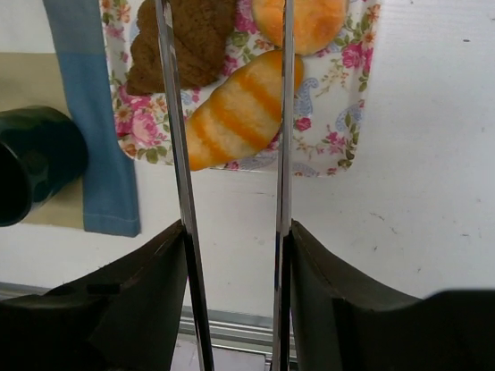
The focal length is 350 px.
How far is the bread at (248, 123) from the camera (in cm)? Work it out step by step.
Real size ≈ 6.0 cm
Opposite edges: (216, 88), (267, 144)
Size in the image = √((267 − 216)² + (144 − 88)²) = 76 px
Distance from the camera = focal length × real size / size in the image = 350 × 6.0 / 76 = 27.6 cm
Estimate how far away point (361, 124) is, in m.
0.299
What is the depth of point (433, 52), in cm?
26.8
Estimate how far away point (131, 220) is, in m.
0.363
